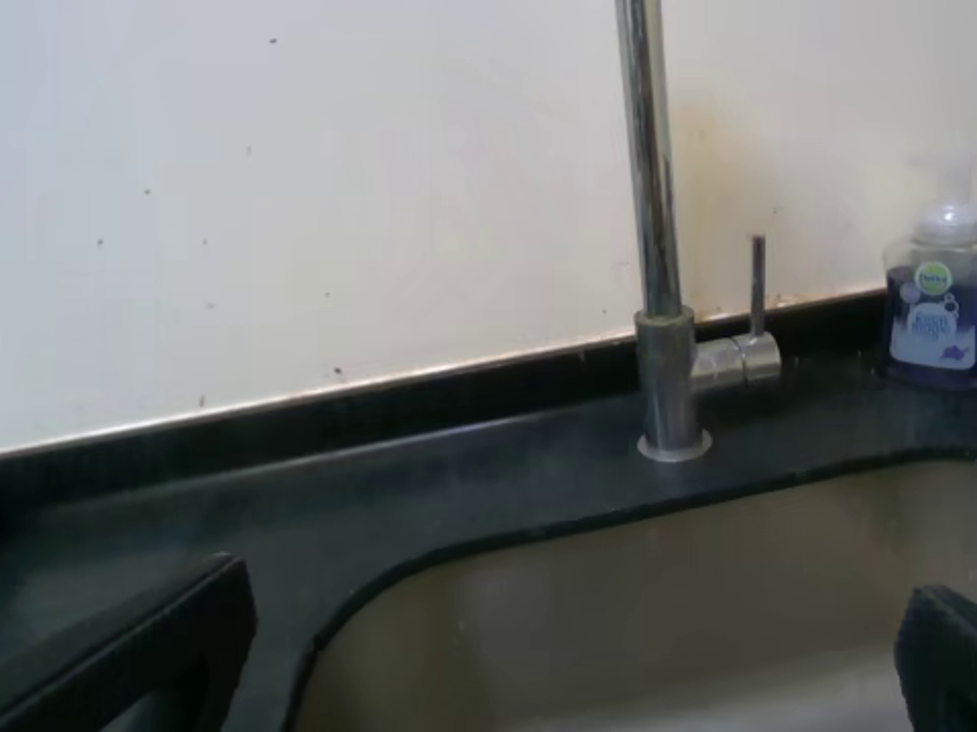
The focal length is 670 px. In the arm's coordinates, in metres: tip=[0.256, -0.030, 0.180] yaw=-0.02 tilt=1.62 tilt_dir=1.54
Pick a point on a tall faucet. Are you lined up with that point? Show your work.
Tall faucet: pixel (654, 245)
Where the gripper would land, going straight down: below the picture
Error right in the picture ≈ 0.034 m
Error up in the picture ≈ 0.321 m
Picture right, in the arm's axes = (cos(yaw), sin(yaw)) = (cos(-0.02), sin(-0.02)) = (1.000, -0.020)
Picture up, in the arm's axes = (-sin(yaw), cos(yaw)) = (0.020, 1.000)
Move = error right * picture right + error up * picture up = 0.034 * (1.000, -0.020) + 0.321 * (0.020, 1.000) = (0.040, 0.320) m
New position = tip + move = (0.256, -0.030) + (0.040, 0.320) = (0.296, 0.290) m
Length of the move = sqrt(0.040^2 + 0.320^2) = 0.322 m
Lined up (within 0.02 m)? 0.322 >= 0.02, so no
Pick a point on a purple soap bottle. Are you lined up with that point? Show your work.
Purple soap bottle: pixel (945, 297)
Where the gripper would land, going straight down: below the picture
Error right in the picture ≈ 0.229 m
Error up in the picture ≈ 0.368 m
Picture right, in the arm's axes = (cos(yaw), sin(yaw)) = (cos(-0.02), sin(-0.02)) = (1.000, -0.020)
Picture up, in the arm's axes = (-sin(yaw), cos(yaw)) = (0.020, 1.000)
Move = error right * picture right + error up * picture up = 0.229 * (1.000, -0.020) + 0.368 * (0.020, 1.000) = (0.236, 0.363) m
New position = tip + move = (0.256, -0.030) + (0.236, 0.363) = (0.492, 0.333) m
Length of the move = sqrt(0.236^2 + 0.363^2) = 0.433 m
Lined up (within 0.02 m)? 0.433 >= 0.02, so no
